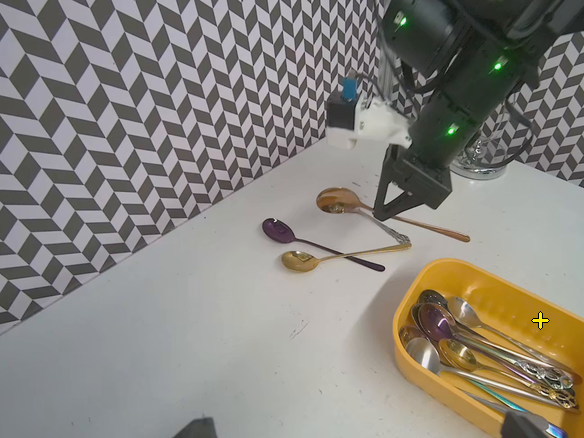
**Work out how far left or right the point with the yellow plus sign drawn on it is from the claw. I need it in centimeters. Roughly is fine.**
right: 25 centimeters

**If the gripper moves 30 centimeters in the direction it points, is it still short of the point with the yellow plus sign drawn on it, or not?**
no

